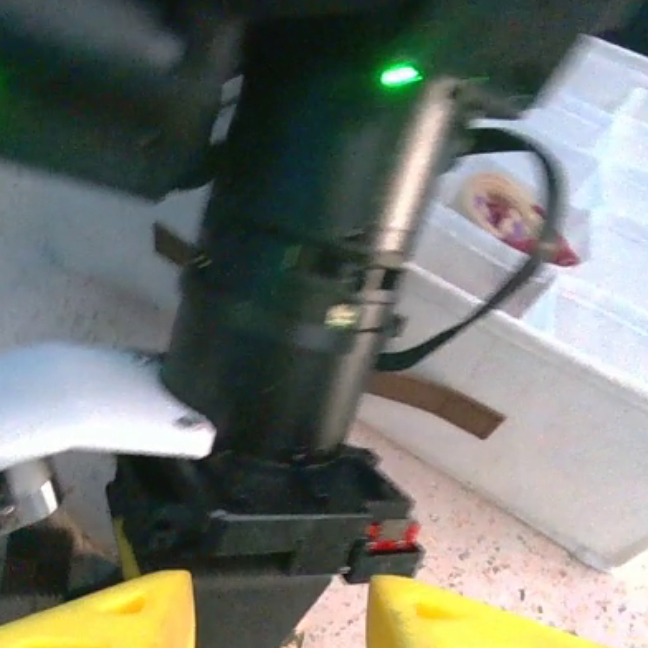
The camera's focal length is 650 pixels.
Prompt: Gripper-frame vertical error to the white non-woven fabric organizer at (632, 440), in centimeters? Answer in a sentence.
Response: In the gripper's frame, the vertical correction needed to align with the white non-woven fabric organizer at (632, 440) is 5.1cm down.

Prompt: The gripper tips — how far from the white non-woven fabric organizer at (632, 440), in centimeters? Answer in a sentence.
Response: The white non-woven fabric organizer at (632, 440) lies roughly 18.5cm from the fingertips.

